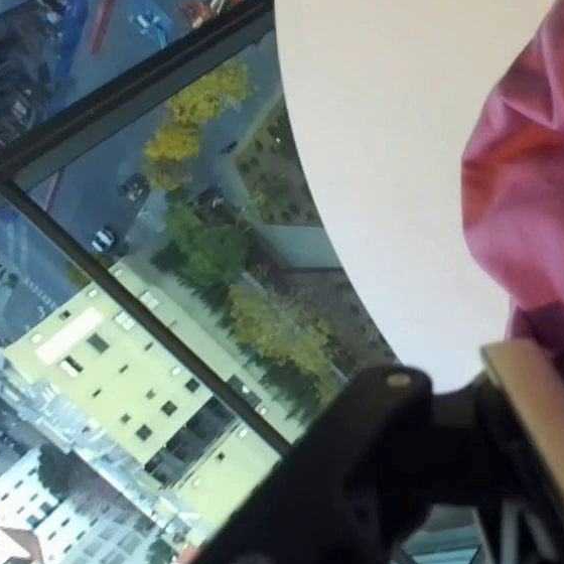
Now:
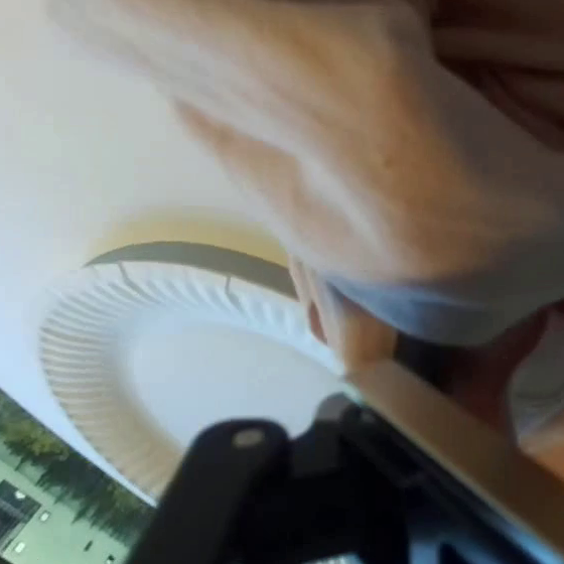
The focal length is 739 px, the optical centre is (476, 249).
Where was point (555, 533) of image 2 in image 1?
on the gripper
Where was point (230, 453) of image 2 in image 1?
on the gripper
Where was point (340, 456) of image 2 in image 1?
on the gripper
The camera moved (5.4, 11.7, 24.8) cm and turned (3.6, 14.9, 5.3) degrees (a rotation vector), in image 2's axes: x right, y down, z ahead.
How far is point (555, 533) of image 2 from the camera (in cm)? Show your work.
Match in image 1: it moves with the camera, so can't triangulate
Depth ≈ 8.1 cm
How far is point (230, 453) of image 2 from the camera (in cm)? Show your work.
Match in image 1: it moves with the camera, so can't triangulate
Depth ≈ 10.1 cm
